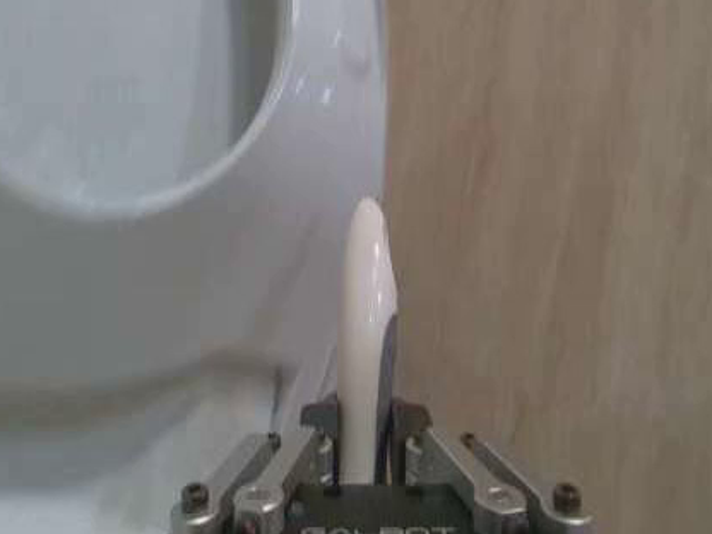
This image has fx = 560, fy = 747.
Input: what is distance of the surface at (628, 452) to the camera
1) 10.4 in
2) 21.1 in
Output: 2
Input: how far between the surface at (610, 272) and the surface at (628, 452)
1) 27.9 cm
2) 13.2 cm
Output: 2
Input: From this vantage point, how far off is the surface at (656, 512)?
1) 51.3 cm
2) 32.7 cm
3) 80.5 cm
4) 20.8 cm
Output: 1
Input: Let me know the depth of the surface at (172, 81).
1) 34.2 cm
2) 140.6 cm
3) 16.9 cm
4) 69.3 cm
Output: 1
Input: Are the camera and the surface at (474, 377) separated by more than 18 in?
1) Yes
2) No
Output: 1
